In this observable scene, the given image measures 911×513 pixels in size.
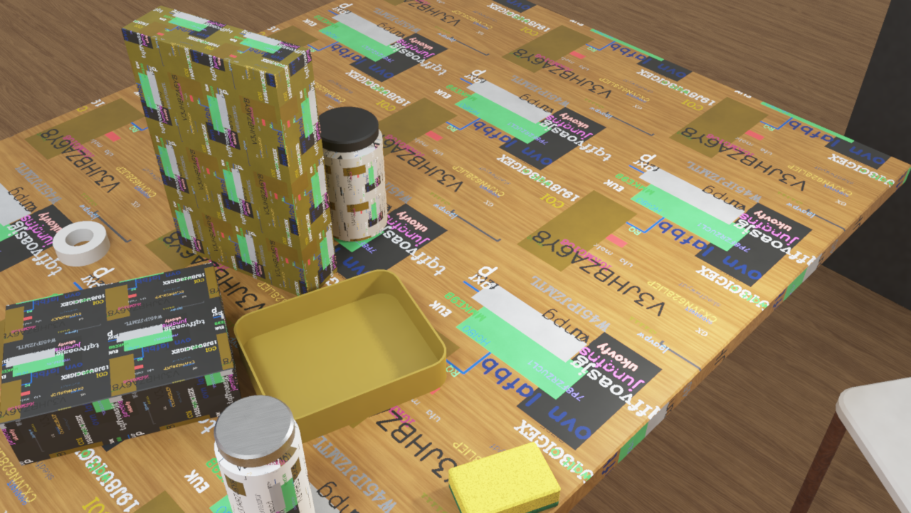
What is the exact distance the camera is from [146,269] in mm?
1035

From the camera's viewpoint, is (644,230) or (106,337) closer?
(106,337)

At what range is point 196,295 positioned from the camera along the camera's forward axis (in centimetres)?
91.3

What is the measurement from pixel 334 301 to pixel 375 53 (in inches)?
22.30

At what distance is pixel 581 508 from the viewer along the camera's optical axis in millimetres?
1880

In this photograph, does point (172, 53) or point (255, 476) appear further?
point (172, 53)

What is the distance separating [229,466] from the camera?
0.683 metres

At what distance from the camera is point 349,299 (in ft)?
3.233

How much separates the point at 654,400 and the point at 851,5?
127.52 inches

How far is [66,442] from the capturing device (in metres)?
0.833

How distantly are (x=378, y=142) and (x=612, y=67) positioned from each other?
1.703 feet

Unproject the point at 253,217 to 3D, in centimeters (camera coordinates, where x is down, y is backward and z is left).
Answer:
(-4.1, -95.3, 21.5)

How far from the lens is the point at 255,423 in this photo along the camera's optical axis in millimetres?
691

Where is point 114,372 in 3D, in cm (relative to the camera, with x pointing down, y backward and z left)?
(10.9, -83.6, 31.8)

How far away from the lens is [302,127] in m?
0.873

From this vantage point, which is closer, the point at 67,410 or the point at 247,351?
the point at 67,410

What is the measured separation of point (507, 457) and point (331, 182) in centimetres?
38.1

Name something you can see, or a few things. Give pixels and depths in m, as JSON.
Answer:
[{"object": "sponge", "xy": [505, 483], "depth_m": 0.790}, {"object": "jar", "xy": [354, 172], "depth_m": 0.997}]
